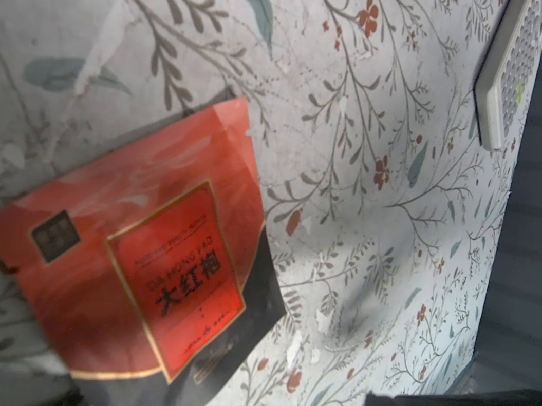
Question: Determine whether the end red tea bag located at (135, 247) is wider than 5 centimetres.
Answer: yep

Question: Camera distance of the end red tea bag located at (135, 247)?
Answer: 9.5 centimetres

